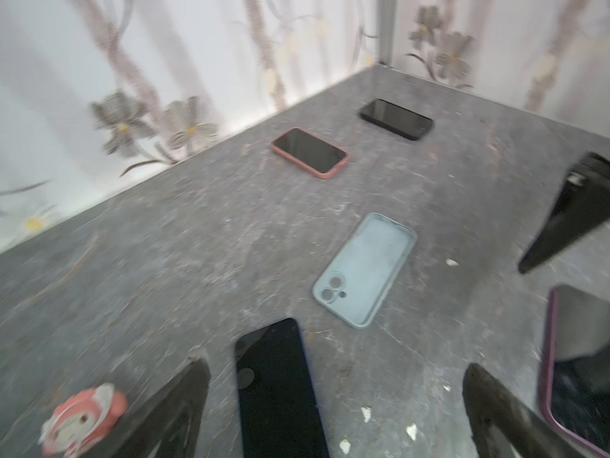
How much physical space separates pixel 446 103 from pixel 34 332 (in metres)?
0.763

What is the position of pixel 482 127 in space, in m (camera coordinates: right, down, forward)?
(0.355, -0.190, 0.469)

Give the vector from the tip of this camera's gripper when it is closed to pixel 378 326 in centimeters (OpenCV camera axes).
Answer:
(7.2, 5.0, 18.0)

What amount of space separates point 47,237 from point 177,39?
0.361 metres

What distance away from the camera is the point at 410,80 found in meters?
0.627

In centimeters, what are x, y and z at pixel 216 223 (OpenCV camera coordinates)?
(-13.0, -0.8, 40.7)

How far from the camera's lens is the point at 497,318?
257 mm

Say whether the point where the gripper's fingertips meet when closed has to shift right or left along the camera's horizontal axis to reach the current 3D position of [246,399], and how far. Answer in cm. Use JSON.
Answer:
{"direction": "left", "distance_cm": 6.4}

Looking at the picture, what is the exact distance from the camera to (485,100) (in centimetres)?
52.8

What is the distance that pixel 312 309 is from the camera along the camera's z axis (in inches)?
11.79

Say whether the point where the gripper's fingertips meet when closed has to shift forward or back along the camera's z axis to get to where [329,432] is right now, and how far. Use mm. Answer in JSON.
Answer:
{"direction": "forward", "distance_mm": 134}

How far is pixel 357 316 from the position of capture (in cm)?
28.4

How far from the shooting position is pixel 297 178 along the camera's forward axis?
0.448 meters

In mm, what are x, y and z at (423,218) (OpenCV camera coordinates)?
(174, -14, 354)

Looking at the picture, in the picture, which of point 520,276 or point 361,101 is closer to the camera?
point 520,276

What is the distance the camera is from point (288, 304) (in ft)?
1.010

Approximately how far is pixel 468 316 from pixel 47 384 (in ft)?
1.471

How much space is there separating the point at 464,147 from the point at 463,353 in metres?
0.352

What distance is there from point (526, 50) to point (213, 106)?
684mm

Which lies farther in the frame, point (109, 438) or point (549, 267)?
point (549, 267)

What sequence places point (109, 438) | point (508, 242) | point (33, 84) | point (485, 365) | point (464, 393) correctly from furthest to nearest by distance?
1. point (33, 84)
2. point (508, 242)
3. point (485, 365)
4. point (464, 393)
5. point (109, 438)

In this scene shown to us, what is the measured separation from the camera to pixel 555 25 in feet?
1.464

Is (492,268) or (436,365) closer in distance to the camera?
(436,365)

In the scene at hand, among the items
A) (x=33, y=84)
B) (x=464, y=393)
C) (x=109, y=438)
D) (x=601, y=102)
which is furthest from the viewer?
(x=601, y=102)

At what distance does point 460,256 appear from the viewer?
0.308m

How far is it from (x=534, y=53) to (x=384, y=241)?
0.555 meters

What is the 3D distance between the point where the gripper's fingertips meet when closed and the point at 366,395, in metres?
0.181
